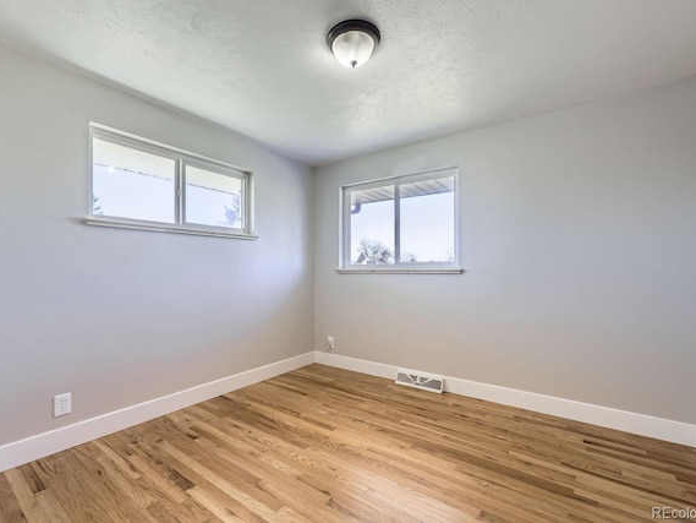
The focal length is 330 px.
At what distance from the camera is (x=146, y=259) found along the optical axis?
239 cm

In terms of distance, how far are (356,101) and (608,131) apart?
1807 millimetres

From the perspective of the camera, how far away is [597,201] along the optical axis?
2436 mm

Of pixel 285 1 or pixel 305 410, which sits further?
pixel 305 410

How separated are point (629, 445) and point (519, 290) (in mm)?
1157

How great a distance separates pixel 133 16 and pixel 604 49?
2.49 meters

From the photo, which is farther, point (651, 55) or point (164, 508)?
point (651, 55)

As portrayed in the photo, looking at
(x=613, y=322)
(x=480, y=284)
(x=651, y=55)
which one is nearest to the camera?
(x=651, y=55)

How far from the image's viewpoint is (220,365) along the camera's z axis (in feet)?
9.53

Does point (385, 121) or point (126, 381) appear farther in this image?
point (385, 121)

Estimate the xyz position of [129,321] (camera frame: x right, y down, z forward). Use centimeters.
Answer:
(-155, 42, 228)

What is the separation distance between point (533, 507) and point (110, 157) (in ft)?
10.6

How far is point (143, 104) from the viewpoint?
2.38 meters

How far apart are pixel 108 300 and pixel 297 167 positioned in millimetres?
2342

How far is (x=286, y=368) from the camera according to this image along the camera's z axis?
3.57 m

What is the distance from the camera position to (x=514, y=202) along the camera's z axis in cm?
276

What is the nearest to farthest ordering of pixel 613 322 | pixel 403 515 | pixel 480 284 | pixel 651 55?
pixel 403 515 → pixel 651 55 → pixel 613 322 → pixel 480 284

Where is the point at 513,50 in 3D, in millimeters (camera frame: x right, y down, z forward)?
(918, -1175, 1869)

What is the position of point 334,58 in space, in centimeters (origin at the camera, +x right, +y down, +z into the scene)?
(-8, -118, 191)

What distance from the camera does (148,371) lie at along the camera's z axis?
2390 millimetres

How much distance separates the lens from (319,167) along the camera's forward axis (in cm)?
397

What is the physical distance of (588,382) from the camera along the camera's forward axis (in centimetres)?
245

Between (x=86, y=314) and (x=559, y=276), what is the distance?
10.9 ft
